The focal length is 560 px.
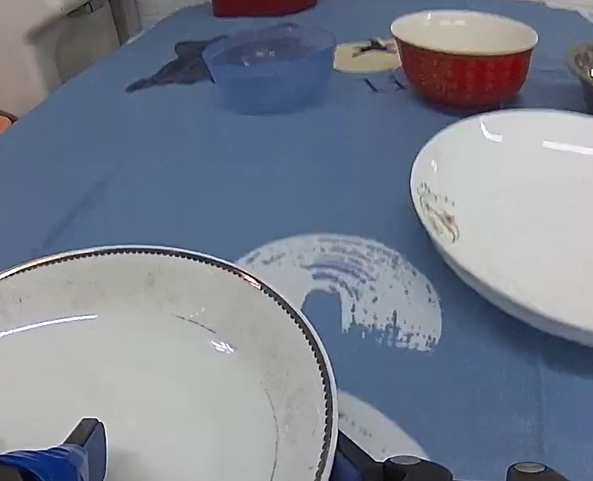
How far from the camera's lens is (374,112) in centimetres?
40.7

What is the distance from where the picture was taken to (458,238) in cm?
26.2

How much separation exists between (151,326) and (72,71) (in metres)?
0.693

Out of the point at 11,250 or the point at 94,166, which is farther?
the point at 94,166

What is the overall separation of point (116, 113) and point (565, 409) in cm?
40.8

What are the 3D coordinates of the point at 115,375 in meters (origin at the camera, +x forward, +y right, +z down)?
(0.163, -0.054, 0.041)

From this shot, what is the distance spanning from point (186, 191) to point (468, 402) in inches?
8.24

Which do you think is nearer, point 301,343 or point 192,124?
point 301,343

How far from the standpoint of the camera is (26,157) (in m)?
0.416

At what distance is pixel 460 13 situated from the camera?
42.6 cm

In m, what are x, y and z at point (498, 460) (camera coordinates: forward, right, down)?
(0.179, 0.073, 0.074)

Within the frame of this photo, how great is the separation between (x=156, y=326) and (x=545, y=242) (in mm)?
195

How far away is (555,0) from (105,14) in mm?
664

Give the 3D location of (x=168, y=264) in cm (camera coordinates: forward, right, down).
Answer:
(18.0, -4.1, 0.8)

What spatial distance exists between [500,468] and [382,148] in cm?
22.9

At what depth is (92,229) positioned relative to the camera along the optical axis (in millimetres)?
316

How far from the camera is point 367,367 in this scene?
220 mm

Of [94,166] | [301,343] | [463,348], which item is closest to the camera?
[301,343]

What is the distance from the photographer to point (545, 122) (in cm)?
31.4

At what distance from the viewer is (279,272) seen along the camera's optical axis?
0.271m

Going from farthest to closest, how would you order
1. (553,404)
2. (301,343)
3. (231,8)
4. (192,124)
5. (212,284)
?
(231,8) → (192,124) → (553,404) → (212,284) → (301,343)

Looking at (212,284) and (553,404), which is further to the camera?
(553,404)

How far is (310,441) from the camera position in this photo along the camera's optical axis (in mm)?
126
